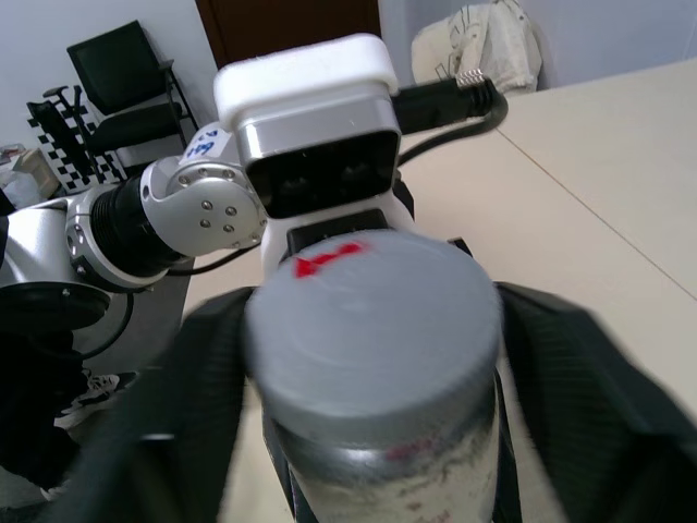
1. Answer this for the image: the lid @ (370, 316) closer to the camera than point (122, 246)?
yep
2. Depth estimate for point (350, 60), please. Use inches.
4.0 inches
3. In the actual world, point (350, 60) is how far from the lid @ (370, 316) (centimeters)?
6.3 centimeters
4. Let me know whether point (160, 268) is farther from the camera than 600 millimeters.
nope
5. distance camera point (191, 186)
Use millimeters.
204 millimeters
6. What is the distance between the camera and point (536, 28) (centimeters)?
101.6 centimeters
